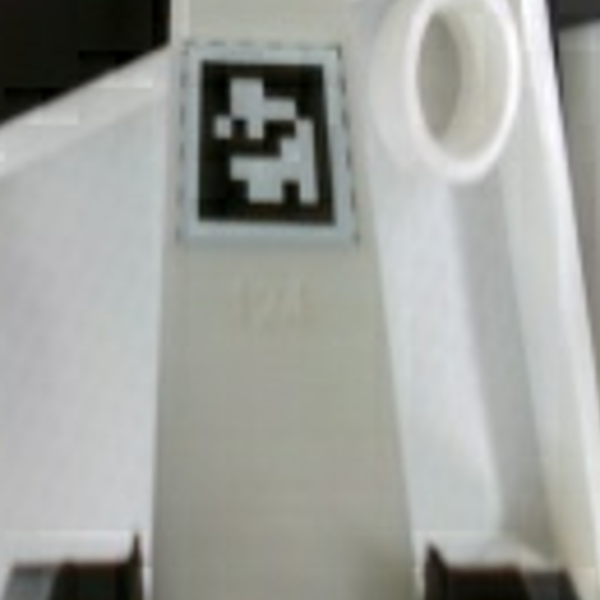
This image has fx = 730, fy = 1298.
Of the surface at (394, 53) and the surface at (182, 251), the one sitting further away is the surface at (394, 53).
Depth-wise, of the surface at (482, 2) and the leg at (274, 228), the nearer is the leg at (274, 228).
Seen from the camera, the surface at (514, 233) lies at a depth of 228 mm.
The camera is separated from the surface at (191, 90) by 105 mm.
